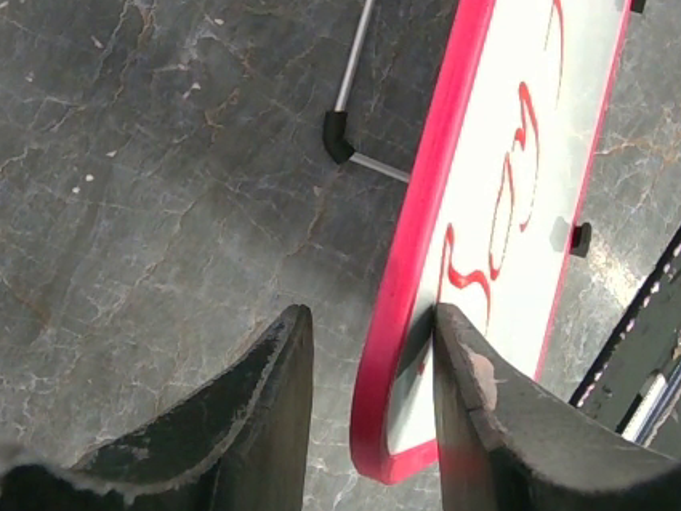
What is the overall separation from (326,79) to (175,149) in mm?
81

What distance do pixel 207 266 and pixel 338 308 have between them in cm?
7.0

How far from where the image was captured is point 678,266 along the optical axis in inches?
18.11

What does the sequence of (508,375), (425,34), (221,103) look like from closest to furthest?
(508,375) < (221,103) < (425,34)

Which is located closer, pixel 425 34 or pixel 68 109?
pixel 68 109

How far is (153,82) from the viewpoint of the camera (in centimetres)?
29.9

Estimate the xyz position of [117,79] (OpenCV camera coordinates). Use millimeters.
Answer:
(-93, -74, 293)

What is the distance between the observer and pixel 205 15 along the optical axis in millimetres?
306

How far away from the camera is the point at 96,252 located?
29.4 cm

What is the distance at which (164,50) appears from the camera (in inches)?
11.82

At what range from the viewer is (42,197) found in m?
0.283

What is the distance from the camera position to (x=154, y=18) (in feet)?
0.976

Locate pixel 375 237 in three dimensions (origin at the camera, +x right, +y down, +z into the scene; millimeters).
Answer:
(18, -9, 353)

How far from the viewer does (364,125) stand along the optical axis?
345 mm

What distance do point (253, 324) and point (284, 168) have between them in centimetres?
7.4

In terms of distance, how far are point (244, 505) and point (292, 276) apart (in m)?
0.263

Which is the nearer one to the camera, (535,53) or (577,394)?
(535,53)
